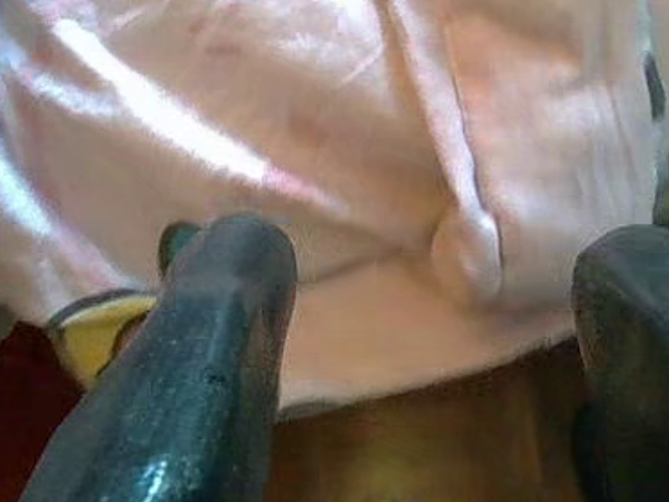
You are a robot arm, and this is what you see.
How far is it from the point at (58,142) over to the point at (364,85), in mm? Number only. 106
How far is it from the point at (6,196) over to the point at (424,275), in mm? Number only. 144
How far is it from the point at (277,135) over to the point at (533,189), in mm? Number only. 83
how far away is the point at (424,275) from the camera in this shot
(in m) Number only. 0.245
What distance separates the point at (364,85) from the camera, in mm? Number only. 216
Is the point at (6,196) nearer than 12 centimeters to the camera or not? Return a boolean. false
